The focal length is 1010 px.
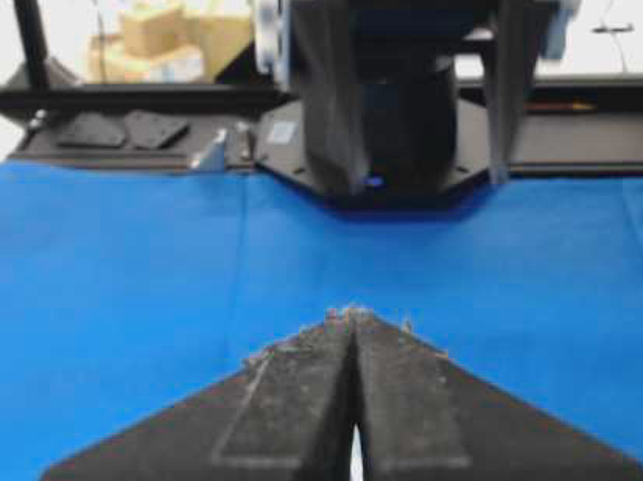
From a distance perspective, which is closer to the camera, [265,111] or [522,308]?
[522,308]

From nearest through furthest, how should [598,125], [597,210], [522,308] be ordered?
1. [522,308]
2. [597,210]
3. [598,125]

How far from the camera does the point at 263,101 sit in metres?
0.945

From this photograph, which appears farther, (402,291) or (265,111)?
(265,111)

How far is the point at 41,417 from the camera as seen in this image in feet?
1.892

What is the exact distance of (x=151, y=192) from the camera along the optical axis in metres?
0.798

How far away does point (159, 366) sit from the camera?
24.15 inches

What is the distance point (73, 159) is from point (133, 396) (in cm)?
33.1

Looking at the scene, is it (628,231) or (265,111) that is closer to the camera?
(628,231)

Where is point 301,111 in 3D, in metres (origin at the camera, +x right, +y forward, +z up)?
(-0.017, 0.876, 0.110)

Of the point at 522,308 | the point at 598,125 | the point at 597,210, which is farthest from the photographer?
the point at 598,125

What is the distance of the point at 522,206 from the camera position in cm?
76.6

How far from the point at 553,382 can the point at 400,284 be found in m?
0.135

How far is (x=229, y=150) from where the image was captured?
0.849 m

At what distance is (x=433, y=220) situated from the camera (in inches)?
29.67

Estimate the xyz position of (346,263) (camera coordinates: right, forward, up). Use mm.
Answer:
(17, 705, -16)

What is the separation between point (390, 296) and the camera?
0.671 metres

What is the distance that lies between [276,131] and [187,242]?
0.156 metres

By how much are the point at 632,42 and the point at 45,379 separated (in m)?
0.789

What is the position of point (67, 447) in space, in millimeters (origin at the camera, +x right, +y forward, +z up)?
(-139, 554, -113)

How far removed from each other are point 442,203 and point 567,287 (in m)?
0.128

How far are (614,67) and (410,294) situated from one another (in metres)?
0.512

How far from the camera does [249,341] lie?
63.4 cm
